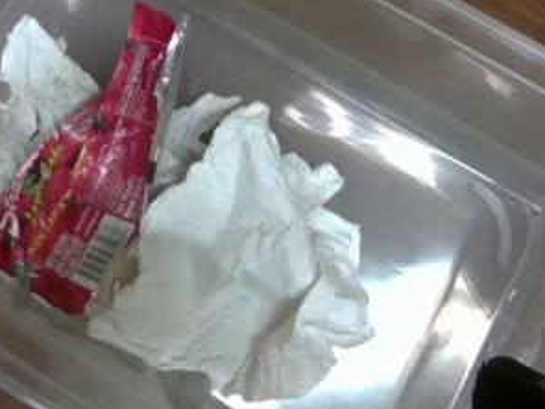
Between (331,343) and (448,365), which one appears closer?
(331,343)

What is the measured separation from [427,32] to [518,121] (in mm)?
62

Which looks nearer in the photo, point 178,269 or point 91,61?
point 178,269

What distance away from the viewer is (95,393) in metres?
0.271

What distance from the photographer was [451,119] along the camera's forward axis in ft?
0.971

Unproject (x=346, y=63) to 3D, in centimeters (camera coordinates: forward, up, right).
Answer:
(29.2, 6.8, 3.4)

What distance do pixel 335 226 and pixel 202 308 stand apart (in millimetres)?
72

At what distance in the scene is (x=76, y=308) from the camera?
0.249m

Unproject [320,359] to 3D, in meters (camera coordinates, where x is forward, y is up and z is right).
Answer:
(0.274, -0.068, 0.020)

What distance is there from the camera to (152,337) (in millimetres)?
264

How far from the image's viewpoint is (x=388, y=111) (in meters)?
0.306

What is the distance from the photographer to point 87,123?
0.258 meters

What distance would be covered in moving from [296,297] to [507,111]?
0.383ft

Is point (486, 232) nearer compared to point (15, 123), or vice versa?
point (15, 123)

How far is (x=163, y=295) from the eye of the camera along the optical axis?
0.864 feet

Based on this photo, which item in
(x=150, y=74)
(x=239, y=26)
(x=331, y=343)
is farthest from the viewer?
(x=239, y=26)

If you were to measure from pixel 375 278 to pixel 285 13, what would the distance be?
0.133 m

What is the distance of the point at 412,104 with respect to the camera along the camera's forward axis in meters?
0.298

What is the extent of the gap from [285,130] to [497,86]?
10.2cm

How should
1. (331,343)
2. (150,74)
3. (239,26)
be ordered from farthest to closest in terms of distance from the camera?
(239,26), (331,343), (150,74)

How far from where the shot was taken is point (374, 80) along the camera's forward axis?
0.295 meters

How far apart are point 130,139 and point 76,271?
61 millimetres

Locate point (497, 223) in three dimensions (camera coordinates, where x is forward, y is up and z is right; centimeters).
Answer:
(31.2, -0.8, 10.9)
